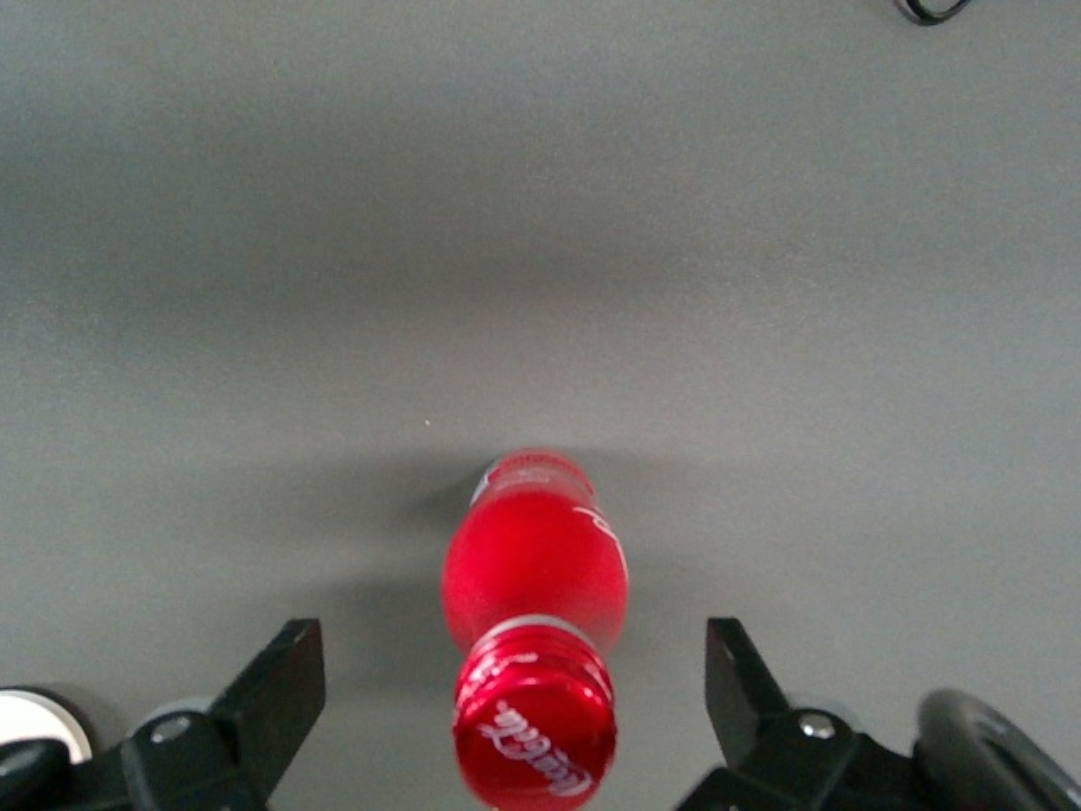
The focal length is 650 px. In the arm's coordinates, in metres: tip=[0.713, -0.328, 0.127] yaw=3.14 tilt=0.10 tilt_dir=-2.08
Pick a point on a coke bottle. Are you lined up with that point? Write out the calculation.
Coke bottle: at (532, 600)
Spot straight below the gripper: (507, 629)
Offset right in the image: about 0.006 m
Offset up in the image: about 0.010 m
Image right, in the arm's axes = (cos(yaw), sin(yaw)) = (cos(3.14), sin(3.14)) = (-1.000, 0.002)
Image up, in the arm's axes = (-sin(yaw), cos(yaw)) = (-0.002, -1.000)
Move = offset right * image right + offset up * image up = 0.006 * (-1.000, 0.002) + 0.010 * (-0.002, -1.000) = (-0.006, -0.010) m
New position = tip + move = (0.713, -0.328) + (-0.006, -0.010) = (0.707, -0.338) m
Distance to move = sqrt((-0.006)^2 + (-0.010)^2) = 0.012 m
Lined up (within 0.02 m)? 0.012 < 0.02, so yes
